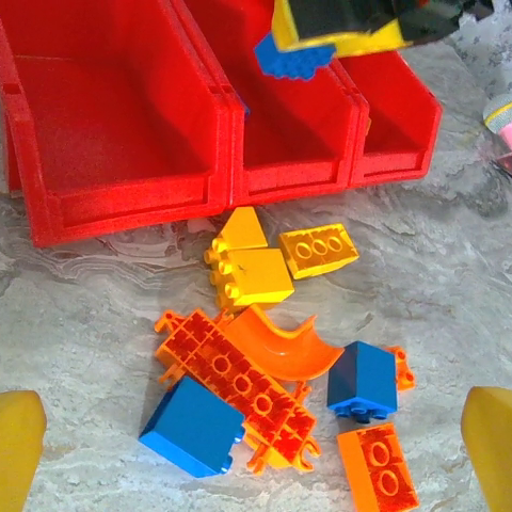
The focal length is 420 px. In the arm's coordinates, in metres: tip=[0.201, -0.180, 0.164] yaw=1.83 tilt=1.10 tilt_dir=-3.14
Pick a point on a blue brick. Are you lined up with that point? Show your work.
Blue brick: at (193, 429)
Spot straight below the gripper: (117, 478)
Error right in the image ≈ 0.027 m
Error up in the image ≈ 0.020 m
Image right, in the arm's axes = (cos(yaw), sin(yaw)) = (cos(1.83), sin(1.83)) = (-0.256, 0.967)
Image up, in the arm's axes = (-sin(yaw), cos(yaw)) = (-0.967, -0.256)
Move = error right * image right + error up * image up = 0.027 * (-0.256, 0.967) + 0.020 * (-0.967, -0.256) = (-0.026, 0.021) m
Goal = tip + move = (0.201, -0.180) + (-0.026, 0.021) = (0.175, -0.159) m
Length of the move = sqrt((-0.026)^2 + 0.021^2) = 0.033 m
Lined up (within 0.02 m)? 0.033 >= 0.02, so no
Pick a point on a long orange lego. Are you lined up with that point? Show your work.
Long orange lego: at (290, 356)
Spot straight below the gripper: (117, 478)
Error right in the image ≈ 0.095 m
Error up in the image ≈ 0.074 m
Image right, in the arm's axes = (cos(yaw), sin(yaw)) = (cos(1.83), sin(1.83)) = (-0.256, 0.967)
Image up, in the arm's axes = (-sin(yaw), cos(yaw)) = (-0.967, -0.256)
Move = error right * image right + error up * image up = 0.095 * (-0.256, 0.967) + 0.074 * (-0.967, -0.256) = (-0.096, 0.073) m
Goal = tip + move = (0.201, -0.180) + (-0.096, 0.073) = (0.105, -0.107) m
Length of the move = sqrt((-0.096)^2 + 0.073^2) = 0.121 m
Lined up (within 0.02 m)? 0.121 >= 0.02, so no
